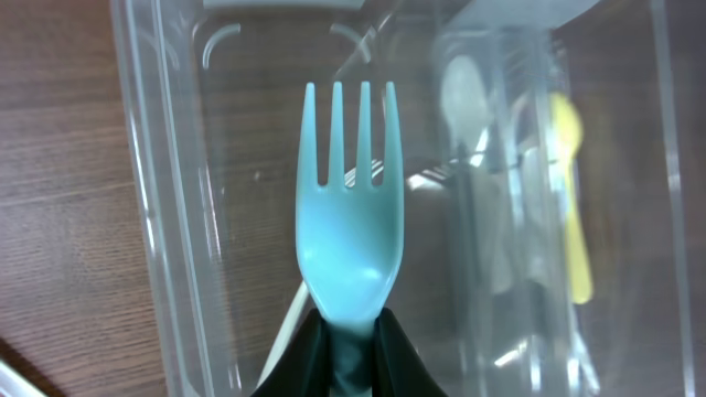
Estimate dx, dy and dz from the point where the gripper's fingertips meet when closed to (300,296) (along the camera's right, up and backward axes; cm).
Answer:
(-3.1, -2.5, -12.2)

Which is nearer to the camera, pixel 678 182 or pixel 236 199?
pixel 236 199

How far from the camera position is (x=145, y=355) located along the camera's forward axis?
193mm

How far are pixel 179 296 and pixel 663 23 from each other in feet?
1.43

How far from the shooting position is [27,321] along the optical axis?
0.18 meters

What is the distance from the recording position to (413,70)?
0.781ft

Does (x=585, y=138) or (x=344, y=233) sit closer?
(x=344, y=233)

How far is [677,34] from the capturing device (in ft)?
1.03

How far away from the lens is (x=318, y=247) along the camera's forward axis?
0.09 metres

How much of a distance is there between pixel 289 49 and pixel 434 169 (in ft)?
0.39

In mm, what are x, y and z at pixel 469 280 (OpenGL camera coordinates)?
(81, -56, -249)

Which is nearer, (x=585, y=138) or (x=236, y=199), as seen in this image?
(x=236, y=199)

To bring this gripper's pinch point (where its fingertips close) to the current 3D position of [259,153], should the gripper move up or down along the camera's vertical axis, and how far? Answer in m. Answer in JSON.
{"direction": "up", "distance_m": 0.061}

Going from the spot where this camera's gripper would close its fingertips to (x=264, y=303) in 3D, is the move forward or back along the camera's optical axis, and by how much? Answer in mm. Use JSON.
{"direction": "forward", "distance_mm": 116}

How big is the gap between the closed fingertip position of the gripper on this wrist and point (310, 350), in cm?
2.7

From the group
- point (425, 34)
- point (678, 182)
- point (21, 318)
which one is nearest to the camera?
point (21, 318)

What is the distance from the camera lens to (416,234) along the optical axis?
23.9 centimetres

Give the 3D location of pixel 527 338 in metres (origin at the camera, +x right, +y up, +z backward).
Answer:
(0.128, -0.102, -0.262)

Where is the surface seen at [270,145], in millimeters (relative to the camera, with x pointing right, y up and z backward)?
(-49, 33, -213)

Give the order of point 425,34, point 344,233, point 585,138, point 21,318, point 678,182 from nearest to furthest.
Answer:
1. point 344,233
2. point 21,318
3. point 425,34
4. point 585,138
5. point 678,182

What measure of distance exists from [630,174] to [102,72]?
1.257ft

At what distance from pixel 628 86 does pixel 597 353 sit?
8.70 inches

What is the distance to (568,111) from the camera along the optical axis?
27.1cm

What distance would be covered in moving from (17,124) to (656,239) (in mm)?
453

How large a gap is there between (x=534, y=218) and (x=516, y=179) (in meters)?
0.03

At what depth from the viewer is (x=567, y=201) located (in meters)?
0.27

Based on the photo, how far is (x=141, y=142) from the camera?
19.3 cm
